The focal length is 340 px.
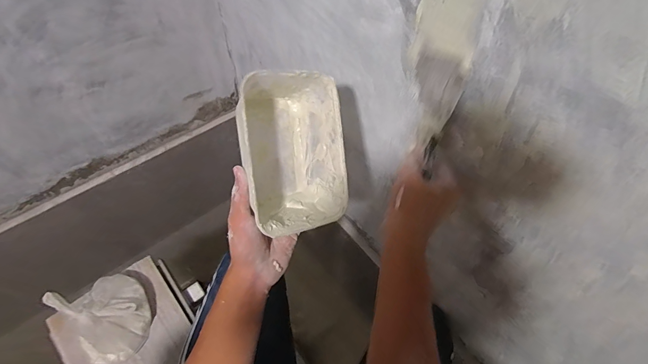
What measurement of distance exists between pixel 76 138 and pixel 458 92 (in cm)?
80.9

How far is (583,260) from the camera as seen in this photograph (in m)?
0.361

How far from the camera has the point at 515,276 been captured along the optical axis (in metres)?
0.464

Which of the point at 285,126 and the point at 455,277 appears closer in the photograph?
the point at 285,126

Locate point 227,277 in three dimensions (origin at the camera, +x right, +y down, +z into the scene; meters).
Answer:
(-0.112, 0.111, 0.392)

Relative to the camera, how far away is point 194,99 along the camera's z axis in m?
0.876

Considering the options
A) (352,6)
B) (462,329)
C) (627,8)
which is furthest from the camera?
(462,329)

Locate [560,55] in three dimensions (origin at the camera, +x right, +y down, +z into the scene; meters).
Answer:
(0.191, -0.103, 0.269)

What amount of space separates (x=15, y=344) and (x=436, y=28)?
1.609 m

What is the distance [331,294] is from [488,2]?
61.72 inches

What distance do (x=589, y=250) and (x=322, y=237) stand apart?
1.387m

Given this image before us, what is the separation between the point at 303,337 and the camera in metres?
1.676

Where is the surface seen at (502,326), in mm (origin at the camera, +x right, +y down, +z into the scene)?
(299, 243, 567)

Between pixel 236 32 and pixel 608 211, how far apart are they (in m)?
0.745

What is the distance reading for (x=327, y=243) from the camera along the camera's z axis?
5.546ft

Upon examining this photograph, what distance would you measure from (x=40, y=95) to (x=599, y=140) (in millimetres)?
859

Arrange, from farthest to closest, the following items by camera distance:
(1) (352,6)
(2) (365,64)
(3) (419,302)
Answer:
1. (2) (365,64)
2. (1) (352,6)
3. (3) (419,302)

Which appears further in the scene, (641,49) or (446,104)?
(446,104)

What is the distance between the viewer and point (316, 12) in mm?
485

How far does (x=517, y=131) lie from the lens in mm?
338

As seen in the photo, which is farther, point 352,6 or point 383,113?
point 383,113

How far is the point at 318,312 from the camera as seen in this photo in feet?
5.524

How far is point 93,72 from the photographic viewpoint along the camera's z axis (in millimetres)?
672
